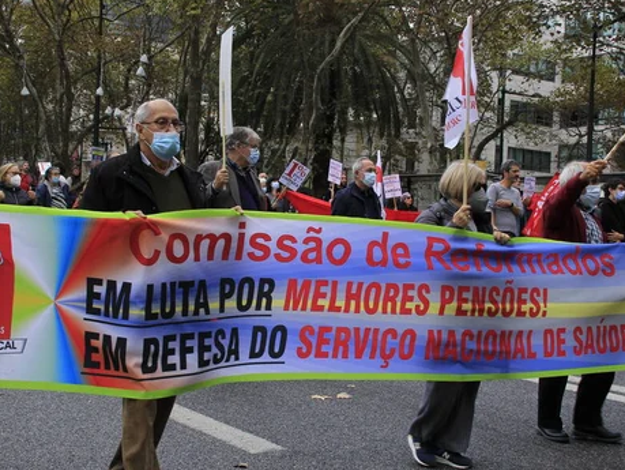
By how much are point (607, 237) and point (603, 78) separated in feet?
102

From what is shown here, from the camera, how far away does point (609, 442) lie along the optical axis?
528 cm

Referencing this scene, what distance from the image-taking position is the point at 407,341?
4352mm

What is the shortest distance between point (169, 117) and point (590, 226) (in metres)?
3.03

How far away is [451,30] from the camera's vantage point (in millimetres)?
25212

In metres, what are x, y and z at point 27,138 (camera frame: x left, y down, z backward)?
(15.23, -5.18, -44.25)

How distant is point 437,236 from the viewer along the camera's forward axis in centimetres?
449

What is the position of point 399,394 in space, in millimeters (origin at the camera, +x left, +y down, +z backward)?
(-685, 1252, -6474)

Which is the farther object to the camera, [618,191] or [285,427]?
[618,191]

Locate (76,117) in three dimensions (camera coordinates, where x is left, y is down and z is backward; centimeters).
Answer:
(1306, -649, -4579)

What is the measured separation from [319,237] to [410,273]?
548mm

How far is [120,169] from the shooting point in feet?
12.9

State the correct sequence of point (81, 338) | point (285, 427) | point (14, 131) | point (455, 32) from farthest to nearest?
point (14, 131) > point (455, 32) > point (285, 427) > point (81, 338)

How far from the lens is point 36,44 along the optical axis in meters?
35.7

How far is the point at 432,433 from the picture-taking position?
4688 mm

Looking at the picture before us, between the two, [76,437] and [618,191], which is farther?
[618,191]

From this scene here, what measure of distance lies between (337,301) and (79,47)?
27.8 m

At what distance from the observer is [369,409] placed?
19.6 ft

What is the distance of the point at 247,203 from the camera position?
648 cm

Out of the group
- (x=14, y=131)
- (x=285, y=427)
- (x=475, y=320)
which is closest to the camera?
(x=475, y=320)

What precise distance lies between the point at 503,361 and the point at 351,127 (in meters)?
24.2

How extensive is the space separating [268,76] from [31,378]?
74.7 ft

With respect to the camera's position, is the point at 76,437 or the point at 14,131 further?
the point at 14,131
